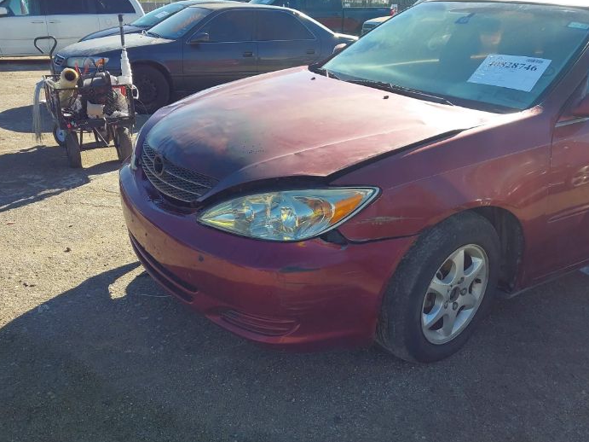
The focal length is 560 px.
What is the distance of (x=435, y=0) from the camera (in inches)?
155

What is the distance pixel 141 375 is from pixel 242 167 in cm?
110

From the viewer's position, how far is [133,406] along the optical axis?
241 cm

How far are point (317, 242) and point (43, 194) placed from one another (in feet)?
11.3

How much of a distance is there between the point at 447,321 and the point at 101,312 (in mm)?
1861

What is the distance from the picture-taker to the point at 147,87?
306 inches

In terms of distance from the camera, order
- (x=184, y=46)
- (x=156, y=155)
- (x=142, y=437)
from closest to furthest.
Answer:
1. (x=142, y=437)
2. (x=156, y=155)
3. (x=184, y=46)

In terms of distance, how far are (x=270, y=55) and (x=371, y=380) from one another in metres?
6.80

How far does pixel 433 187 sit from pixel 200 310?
114 cm

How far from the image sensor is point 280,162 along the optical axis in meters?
2.38

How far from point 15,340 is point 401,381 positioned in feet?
6.39

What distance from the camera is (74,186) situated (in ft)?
16.4

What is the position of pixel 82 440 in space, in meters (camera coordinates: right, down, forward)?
(-0.86, 0.89, 2.22)

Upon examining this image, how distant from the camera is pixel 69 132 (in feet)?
17.6

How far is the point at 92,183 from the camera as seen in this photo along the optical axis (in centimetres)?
510

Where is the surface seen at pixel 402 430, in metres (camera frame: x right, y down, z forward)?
(0.46, 0.88, 2.36)

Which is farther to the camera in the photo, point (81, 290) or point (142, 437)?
point (81, 290)

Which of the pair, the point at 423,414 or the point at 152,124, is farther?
the point at 152,124

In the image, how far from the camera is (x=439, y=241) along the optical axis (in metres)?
2.42

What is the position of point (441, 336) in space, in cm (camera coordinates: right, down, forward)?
(71, 56, 272)

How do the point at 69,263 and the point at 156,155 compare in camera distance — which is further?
the point at 69,263

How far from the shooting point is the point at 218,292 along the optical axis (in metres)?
2.33

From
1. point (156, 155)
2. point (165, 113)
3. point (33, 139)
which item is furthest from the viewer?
point (33, 139)
